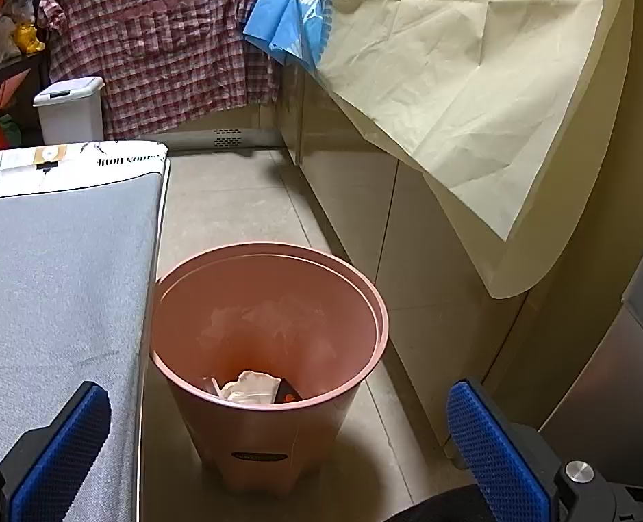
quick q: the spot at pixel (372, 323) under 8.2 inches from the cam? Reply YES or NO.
NO
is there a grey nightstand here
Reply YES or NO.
NO
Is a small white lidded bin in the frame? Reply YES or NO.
YES
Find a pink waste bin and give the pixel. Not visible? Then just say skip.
(271, 363)
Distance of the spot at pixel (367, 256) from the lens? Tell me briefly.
From the viewpoint of this photo, the spot at pixel (367, 256) is 28.3 inches away.
